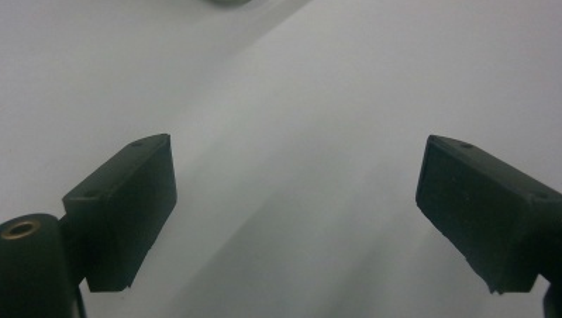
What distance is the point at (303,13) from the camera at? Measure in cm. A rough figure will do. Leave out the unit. 20
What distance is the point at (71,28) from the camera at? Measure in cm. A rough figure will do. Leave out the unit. 20
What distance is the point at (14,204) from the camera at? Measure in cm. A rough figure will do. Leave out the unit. 13
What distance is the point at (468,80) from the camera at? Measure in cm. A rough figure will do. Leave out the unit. 16
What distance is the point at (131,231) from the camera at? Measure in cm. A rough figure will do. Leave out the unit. 7
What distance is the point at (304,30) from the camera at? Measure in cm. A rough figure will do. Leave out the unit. 19
